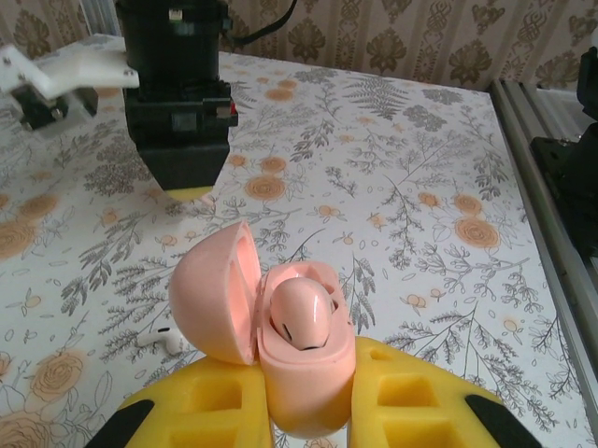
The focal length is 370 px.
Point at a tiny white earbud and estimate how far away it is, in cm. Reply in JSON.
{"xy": [166, 335], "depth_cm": 22.7}
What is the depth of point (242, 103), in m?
0.494
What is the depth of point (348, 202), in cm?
35.1
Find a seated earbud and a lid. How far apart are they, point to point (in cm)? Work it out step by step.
Seated earbud: at (302, 305), depth ≈ 7.2 cm
Lid: at (215, 280), depth ≈ 6.8 cm
Offset in the image plane ≈ 1.7 cm
Depth offset = 7.2 - 6.8 = 0.4 cm
Straight-line distance = sqrt(offset in the image plane^2 + depth offset^2) = sqrt(1.7^2 + 0.4^2) = 1.7 cm
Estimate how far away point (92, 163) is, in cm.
37.4
